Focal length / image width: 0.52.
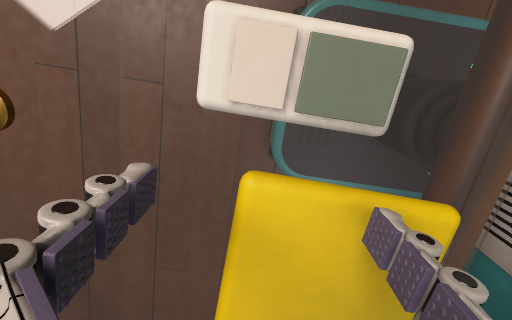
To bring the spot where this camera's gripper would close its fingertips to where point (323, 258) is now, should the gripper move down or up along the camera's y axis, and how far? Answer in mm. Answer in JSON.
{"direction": "down", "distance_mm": 38}

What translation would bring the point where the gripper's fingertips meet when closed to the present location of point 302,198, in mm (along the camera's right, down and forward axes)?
(23, -2, 11)

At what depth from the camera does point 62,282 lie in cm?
7.9

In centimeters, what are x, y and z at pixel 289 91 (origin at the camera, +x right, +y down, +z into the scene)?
(1.8, -3.6, 14.4)

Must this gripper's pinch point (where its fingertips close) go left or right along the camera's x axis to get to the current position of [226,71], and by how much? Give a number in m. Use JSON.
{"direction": "left", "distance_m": 0.020}

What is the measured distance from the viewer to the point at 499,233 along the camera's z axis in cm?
24.8

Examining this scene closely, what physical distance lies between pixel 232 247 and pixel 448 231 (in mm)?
133

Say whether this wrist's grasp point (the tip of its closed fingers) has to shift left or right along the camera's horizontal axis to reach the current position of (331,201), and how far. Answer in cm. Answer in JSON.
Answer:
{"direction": "right", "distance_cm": 4.0}

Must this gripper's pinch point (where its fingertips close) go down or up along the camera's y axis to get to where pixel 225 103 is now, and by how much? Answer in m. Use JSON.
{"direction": "up", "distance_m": 0.054}

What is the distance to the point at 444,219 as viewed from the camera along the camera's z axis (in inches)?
6.44

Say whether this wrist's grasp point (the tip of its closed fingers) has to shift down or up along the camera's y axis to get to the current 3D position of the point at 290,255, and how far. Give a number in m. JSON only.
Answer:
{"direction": "down", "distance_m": 0.036}

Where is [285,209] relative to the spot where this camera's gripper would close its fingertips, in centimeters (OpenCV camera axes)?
(1.3, 0.5, 1.3)

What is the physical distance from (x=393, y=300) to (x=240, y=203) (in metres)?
0.12

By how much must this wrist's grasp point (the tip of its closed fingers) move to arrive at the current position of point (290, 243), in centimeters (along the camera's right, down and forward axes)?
(1.7, 2.8, 2.1)

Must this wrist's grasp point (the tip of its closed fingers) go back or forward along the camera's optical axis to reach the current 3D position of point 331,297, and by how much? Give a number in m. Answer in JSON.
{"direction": "forward", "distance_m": 0.034}

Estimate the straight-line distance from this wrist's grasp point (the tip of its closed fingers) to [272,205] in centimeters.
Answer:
1.4

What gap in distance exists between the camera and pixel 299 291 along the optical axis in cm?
18.1

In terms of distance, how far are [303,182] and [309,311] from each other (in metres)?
0.09

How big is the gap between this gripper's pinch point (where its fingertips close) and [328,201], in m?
0.04

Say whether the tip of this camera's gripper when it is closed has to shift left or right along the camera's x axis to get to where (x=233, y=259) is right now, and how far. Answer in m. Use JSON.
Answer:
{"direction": "left", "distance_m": 0.019}
